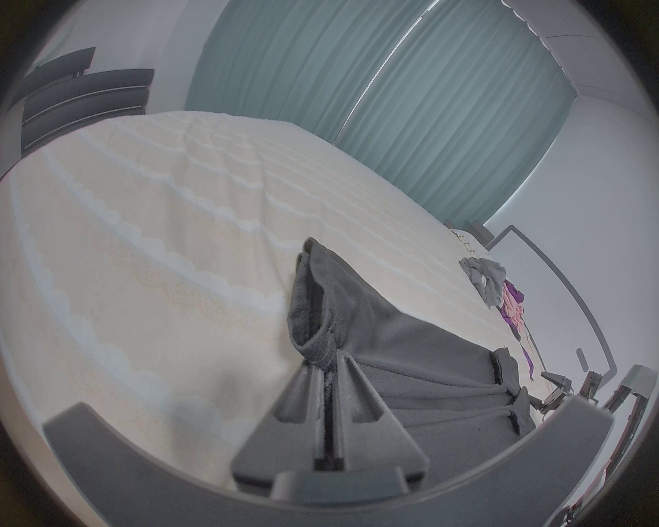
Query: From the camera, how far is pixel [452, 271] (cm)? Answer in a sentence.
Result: Looking through the camera, pixel [452, 271] is about 47.7 cm away.
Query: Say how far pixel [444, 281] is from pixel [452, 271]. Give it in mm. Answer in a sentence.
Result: The 3D distance between pixel [444, 281] and pixel [452, 271] comes to 152 mm.
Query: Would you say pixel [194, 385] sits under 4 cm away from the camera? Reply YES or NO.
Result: NO
